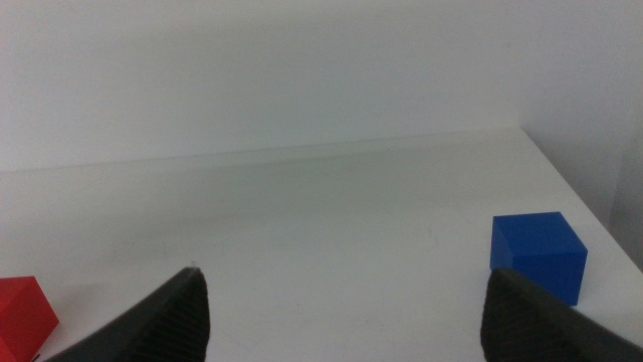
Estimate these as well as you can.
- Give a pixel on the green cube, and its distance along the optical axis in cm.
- I don't see a green cube.
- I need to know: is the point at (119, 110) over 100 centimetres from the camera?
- No.
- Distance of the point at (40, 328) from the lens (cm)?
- It's about 35.7 centimetres away.
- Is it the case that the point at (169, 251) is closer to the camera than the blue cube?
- No.
